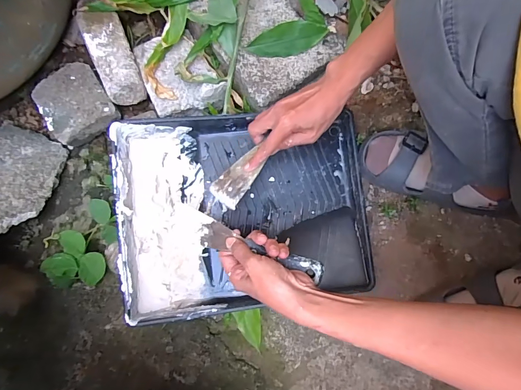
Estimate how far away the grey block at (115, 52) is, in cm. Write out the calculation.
Opposite edges: (94, 12), (131, 105)
True span ≈ 16.6 cm
Span in the image = √((131 − 94)² + (105 − 12)²) = 100 px
Focal length ≈ 340 px
Depth = focal length × true span ÷ span in the image = 340 × 16.6 ÷ 100 = 56.4 cm
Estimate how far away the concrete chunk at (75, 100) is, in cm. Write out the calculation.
Opposite edges: (53, 72), (94, 138)
True span ≈ 13.2 cm
Span in the image = √((94 − 53)² + (138 − 72)²) = 78 px
Depth = focal length × true span ÷ span in the image = 340 × 13.2 ÷ 78 = 57.5 cm
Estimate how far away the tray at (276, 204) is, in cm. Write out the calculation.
Opposite edges: (116, 224), (363, 192)
True span ≈ 36.6 cm
Span in the image = √((363 − 116)² + (224 − 192)²) = 249 px
Depth = focal length × true span ÷ span in the image = 340 × 36.6 ÷ 249 = 50.0 cm
